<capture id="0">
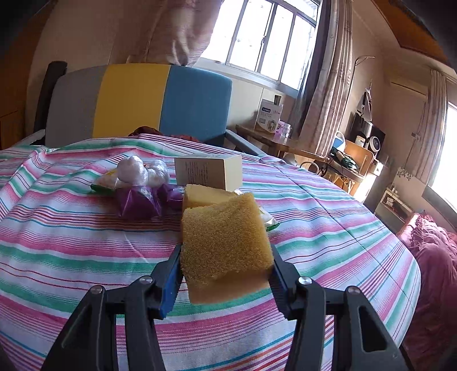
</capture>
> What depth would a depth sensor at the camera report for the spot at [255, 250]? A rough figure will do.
10 centimetres.
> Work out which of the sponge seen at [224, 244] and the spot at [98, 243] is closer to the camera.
The sponge seen at [224, 244].
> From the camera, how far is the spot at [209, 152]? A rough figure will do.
49 centimetres.
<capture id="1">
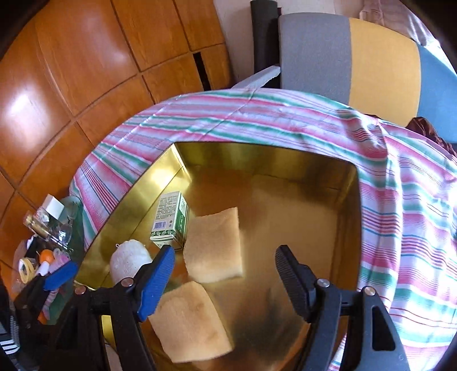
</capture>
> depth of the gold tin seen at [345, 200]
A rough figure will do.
18 centimetres.
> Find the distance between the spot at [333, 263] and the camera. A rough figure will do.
15 centimetres.
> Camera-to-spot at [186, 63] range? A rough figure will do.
79 centimetres.
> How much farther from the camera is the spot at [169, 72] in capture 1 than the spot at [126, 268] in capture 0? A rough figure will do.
61 centimetres.
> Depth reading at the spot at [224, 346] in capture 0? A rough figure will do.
9 centimetres.
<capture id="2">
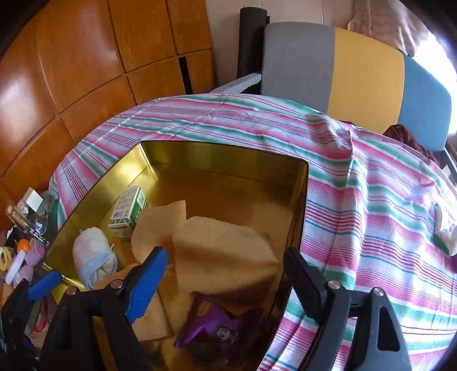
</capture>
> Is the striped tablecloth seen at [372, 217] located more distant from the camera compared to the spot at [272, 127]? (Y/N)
N.
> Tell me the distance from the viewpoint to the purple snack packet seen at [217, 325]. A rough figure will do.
10 centimetres.
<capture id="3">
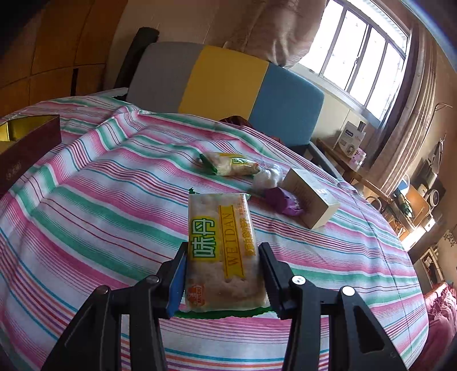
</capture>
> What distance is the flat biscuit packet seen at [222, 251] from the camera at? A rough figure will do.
11 centimetres.
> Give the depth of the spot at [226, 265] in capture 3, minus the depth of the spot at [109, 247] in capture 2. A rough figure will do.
-7 centimetres.
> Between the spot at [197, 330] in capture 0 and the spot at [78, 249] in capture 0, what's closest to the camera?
The spot at [197, 330] in capture 0.
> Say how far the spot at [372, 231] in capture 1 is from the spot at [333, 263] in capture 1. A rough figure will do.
7 centimetres.
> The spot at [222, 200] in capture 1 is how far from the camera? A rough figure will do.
24 centimetres.
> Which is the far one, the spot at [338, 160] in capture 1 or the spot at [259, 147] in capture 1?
The spot at [259, 147] in capture 1.
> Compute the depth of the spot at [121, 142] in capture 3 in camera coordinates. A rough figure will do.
27 centimetres.
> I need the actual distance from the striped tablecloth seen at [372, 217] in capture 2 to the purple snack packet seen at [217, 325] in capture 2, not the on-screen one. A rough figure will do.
23 centimetres.
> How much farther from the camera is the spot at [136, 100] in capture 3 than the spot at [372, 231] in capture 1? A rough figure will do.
68 centimetres.
